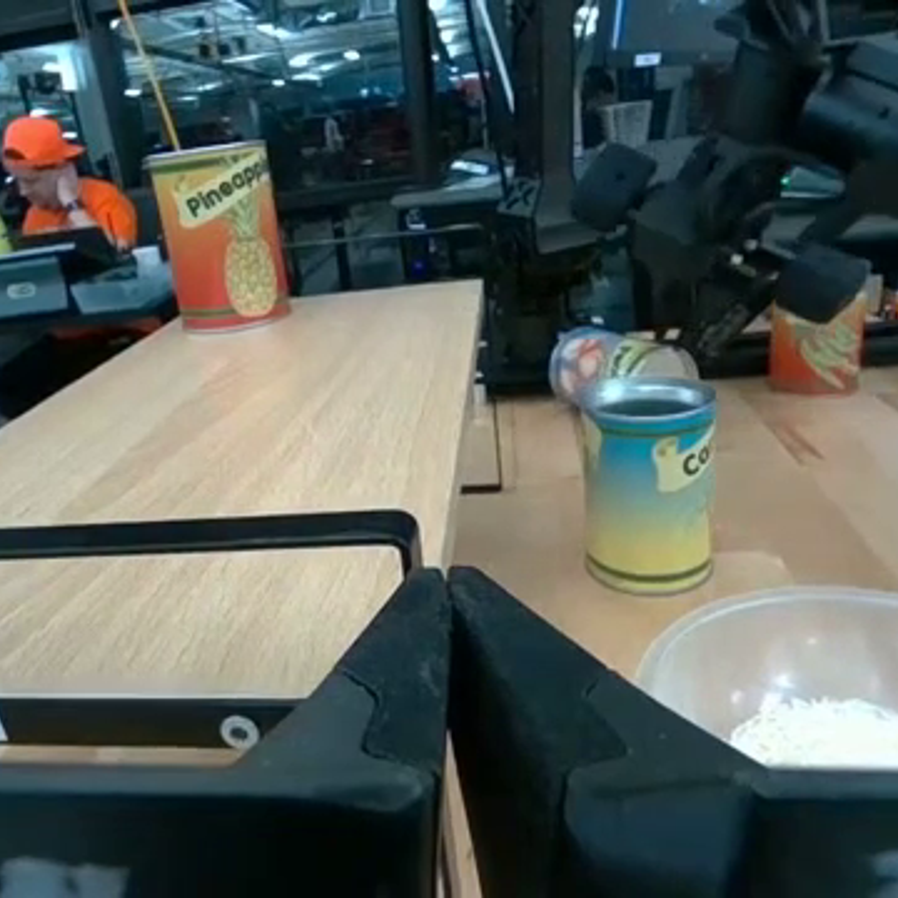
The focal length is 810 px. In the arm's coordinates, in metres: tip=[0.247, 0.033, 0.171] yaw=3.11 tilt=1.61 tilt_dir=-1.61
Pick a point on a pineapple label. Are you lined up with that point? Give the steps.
Pineapple label: pixel (223, 235)
Going straight down, the gripper lands at: (456, 794)
Gap right in the picture ≈ -0.085 m
Gap up in the picture ≈ 0.367 m
Picture right, in the arm's axes = (cos(yaw), sin(yaw)) = (cos(3.11), sin(3.11)) = (-1.000, 0.032)
Picture up, in the arm's axes = (-sin(yaw), cos(yaw)) = (-0.032, -1.000)
Move = gap right × picture right + gap up × picture up = -0.085 × (-1.000, 0.032) + 0.367 × (-0.032, -1.000) = (0.073, -0.370) m
Goal = tip + move = (0.247, 0.033) + (0.073, -0.370) = (0.320, -0.337) m
Length of the move = √(0.073² + (-0.370)²) = 0.377 m
Lined up (within 0.02 m)? 0.377 ≥ 0.02, so no
